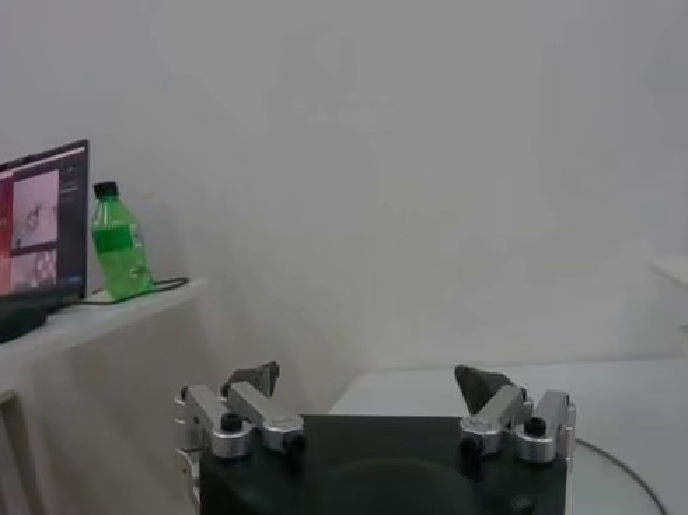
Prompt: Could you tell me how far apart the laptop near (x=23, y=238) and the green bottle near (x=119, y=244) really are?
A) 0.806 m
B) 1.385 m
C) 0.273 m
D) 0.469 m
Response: C)

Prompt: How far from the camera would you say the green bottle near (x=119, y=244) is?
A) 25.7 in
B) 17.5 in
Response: A)

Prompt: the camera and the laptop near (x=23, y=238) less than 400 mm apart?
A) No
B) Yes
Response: A)

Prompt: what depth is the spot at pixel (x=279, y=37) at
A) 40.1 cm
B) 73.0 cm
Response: B)

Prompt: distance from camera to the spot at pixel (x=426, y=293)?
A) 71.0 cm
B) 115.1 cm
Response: A)

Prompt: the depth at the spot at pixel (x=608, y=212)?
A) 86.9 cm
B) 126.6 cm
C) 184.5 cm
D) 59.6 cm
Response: D)

